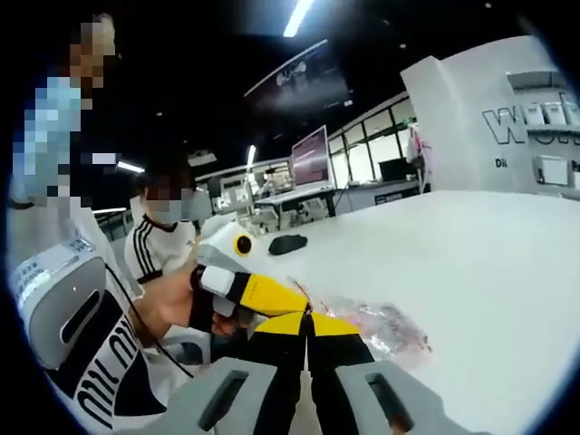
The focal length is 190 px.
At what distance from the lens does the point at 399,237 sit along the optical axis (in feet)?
1.274

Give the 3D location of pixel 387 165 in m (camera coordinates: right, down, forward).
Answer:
(1.644, -1.177, 3.282)

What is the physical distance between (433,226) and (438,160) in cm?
244.3

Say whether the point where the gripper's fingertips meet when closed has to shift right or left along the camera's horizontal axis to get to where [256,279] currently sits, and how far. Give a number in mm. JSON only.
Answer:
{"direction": "left", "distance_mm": 47}

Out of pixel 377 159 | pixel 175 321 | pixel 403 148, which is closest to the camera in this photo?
pixel 175 321

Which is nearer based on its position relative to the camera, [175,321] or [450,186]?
[175,321]

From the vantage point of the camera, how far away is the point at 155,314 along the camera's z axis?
157 mm

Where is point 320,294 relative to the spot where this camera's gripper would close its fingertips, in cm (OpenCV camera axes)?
(1.5, 3.8, 12.7)

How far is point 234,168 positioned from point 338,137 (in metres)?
3.103

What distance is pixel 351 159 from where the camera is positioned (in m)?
4.827

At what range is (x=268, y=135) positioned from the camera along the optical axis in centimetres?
88.5

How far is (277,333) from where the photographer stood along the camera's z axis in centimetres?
8.5

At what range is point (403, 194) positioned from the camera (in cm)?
228.8

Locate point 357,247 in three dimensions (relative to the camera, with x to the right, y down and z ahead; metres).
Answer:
(0.120, 0.045, 0.398)

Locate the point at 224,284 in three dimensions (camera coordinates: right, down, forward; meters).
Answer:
(-0.064, 0.047, 0.144)

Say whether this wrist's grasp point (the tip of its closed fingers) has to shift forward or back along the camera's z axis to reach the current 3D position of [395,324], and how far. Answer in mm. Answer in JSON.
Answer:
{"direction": "forward", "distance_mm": 25}

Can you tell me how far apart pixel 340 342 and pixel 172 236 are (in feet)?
2.333

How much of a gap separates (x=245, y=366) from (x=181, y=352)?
19.70 inches

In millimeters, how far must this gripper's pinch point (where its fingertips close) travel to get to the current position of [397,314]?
104

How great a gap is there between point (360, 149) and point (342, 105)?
14.050 feet

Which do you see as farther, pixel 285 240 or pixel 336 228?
pixel 336 228

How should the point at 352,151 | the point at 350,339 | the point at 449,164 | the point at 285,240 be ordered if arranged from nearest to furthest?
the point at 350,339 < the point at 285,240 < the point at 449,164 < the point at 352,151

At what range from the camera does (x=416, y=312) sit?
163 mm

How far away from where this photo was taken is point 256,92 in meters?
0.813

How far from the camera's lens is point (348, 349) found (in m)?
0.072

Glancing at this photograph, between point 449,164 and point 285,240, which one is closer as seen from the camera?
point 285,240
